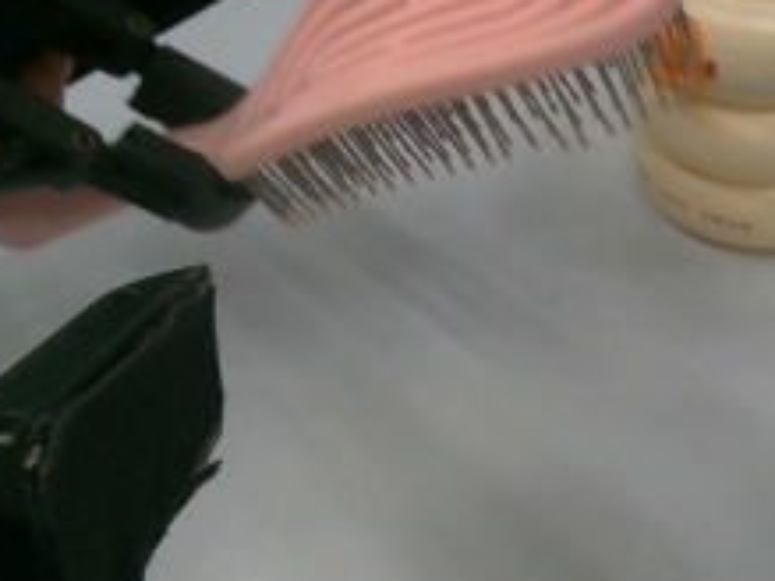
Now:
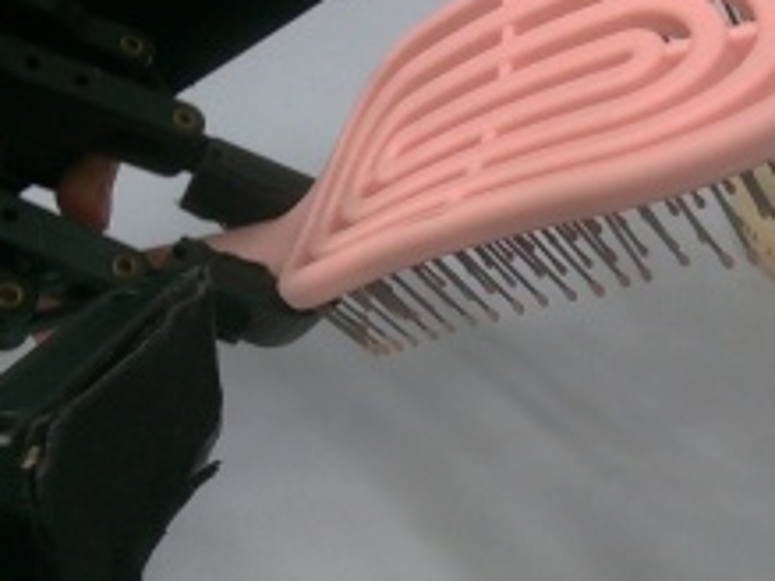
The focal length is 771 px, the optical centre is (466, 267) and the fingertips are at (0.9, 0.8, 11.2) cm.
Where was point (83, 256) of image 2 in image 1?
[47, 127]
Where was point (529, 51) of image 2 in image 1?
out of view
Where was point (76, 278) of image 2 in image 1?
[41, 146]
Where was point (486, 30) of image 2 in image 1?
out of view
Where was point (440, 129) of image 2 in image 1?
[359, 42]
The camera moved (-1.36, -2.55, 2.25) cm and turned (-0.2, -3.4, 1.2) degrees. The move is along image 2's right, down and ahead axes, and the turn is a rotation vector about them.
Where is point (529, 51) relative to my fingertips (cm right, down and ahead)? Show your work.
In image 1: out of view, so can't triangulate
Depth by eye ≈ 13.4 cm
Right of the camera = (x − centre x) × depth ÷ focal length = (529 − 466) × 13.4 ÷ 771 = 1.1 cm
Down from the camera = (y − centre y) × depth ÷ focal length = (51 − 267) × 13.4 ÷ 771 = -3.8 cm
Offset = (right, down, depth) − fingertips = (1.1, -3.8, 13.4) − (0.9, 0.8, 11.2) = (0.2, -4.6, 2.2) cm
If I closed now, would that point be between the fingertips? no
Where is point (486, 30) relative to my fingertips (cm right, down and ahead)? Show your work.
In image 1: out of view, so can't triangulate
Depth by eye ≈ 14.1 cm
Right of the camera = (x − centre x) × depth ÷ focal length = (486 − 466) × 14.1 ÷ 771 = 0.4 cm
Down from the camera = (y − centre y) × depth ÷ focal length = (30 − 267) × 14.1 ÷ 771 = -4.3 cm
Offset = (right, down, depth) − fingertips = (0.4, -4.3, 14.1) − (0.9, 0.8, 11.2) = (-0.5, -5.1, 2.9) cm
If I closed now, would that point be between the fingertips? no
